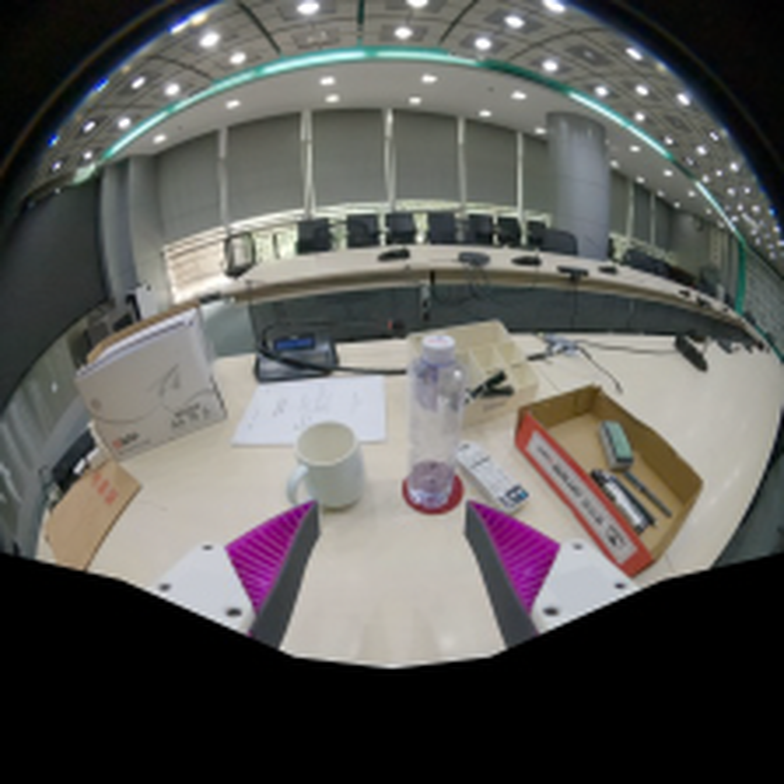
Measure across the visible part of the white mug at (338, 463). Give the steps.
Actual span ≈ 7.4 cm
Endpoints: (302, 463), (362, 463)
Apparent span = 362 − 302 = 60 px
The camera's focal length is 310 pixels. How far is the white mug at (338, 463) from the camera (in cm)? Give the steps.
Distance = focal length × actual span ÷ apparent span = 310 × 7.4 ÷ 60 = 38.2 cm
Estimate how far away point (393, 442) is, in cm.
51.3
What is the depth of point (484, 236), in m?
4.64
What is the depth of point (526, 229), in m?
4.89
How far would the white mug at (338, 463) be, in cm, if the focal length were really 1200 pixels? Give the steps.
Distance = focal length × actual span ÷ apparent span = 1200 × 7.4 ÷ 60 = 148.0 cm
